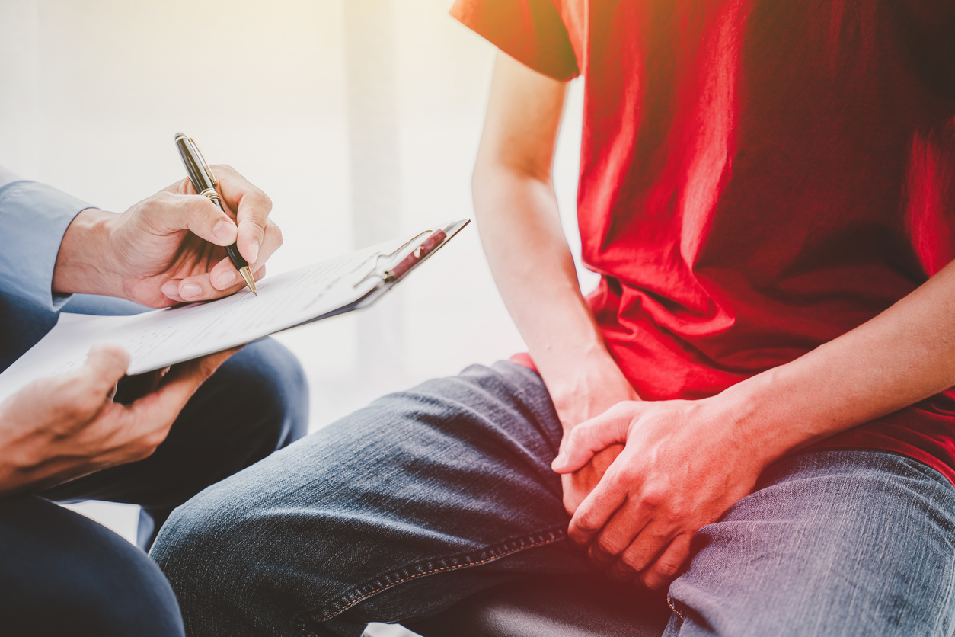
Input: Can you tell how far the red clipboard clip located at 414,256 is from the camera? Roughly is fine. Write numbers in words.
Output: Five hundred sixteen millimetres.
Input: Estimate depth: the clipboard located at 391,267. Roughly is fine. Write numbers in words.
Output: Four hundred ninety-six millimetres.
Input: Measure the red clipboard clip located at 414,256 to the clipboard located at 391,267, straight line. Roughly is fine. Write numbers in words.
Output: Twenty-eight millimetres.
